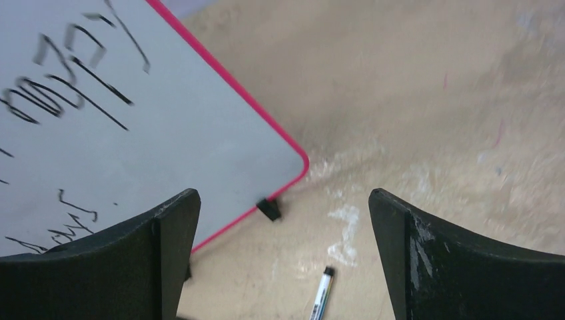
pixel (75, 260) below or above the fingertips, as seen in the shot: below
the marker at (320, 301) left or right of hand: right
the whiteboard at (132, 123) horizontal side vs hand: left
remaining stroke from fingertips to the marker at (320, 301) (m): 0.014
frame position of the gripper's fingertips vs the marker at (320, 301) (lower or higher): higher
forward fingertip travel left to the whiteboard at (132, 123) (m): 0.104
